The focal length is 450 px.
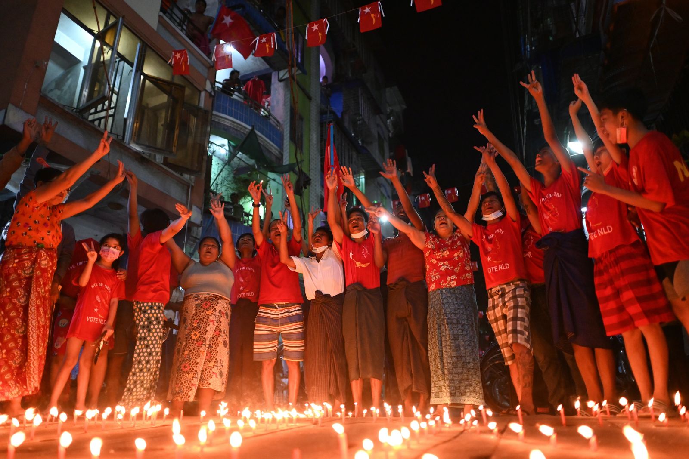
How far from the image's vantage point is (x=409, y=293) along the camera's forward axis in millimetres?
4730

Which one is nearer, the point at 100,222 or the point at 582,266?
the point at 582,266

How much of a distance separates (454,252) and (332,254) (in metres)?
1.43

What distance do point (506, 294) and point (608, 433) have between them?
1875 mm

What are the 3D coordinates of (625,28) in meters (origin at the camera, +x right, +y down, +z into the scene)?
(3.93, -2.81, 6.25)

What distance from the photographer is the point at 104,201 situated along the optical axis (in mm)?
8453

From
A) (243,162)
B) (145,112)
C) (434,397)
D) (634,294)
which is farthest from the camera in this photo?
(243,162)

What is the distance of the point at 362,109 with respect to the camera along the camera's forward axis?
2466cm

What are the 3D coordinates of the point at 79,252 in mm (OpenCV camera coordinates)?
(-2972, 256, 5012)

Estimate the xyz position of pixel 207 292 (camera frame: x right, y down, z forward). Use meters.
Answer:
(-1.42, 0.65, 4.63)

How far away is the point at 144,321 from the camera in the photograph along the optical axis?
451 centimetres

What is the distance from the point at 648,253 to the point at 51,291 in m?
5.38

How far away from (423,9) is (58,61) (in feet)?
26.3

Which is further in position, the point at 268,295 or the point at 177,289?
the point at 177,289

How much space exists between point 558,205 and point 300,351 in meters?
2.96

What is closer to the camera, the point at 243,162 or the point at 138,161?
the point at 138,161

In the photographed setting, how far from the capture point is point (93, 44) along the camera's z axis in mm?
8500

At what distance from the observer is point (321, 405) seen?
4570 mm

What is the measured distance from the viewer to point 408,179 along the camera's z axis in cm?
3028

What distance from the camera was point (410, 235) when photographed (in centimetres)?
482

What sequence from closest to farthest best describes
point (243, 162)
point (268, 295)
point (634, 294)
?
1. point (634, 294)
2. point (268, 295)
3. point (243, 162)

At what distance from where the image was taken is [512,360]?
4000 millimetres

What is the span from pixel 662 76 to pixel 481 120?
414 cm
